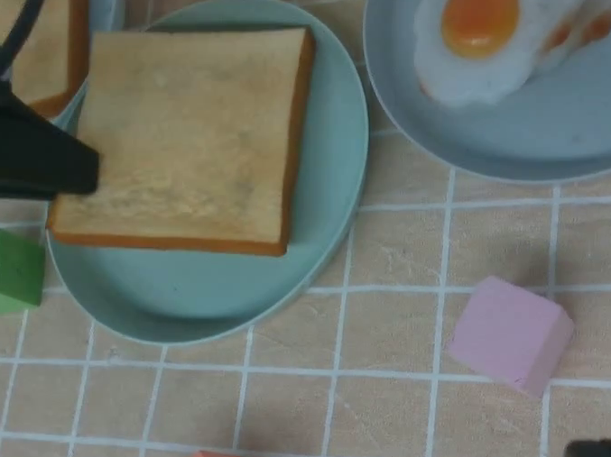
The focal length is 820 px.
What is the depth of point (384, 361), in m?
0.367
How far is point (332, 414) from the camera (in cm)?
37.0
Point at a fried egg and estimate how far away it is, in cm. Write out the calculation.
Position in the image: (495, 9)
Edges: (415, 36), (569, 36)
Size in the image = 569 − 415 = 154 px
Physical size ≈ 7.2 cm
Depth = focal length × physical size ÷ size in the image = 820 × 7.2 ÷ 154 = 38.3 cm
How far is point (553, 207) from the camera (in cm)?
35.5
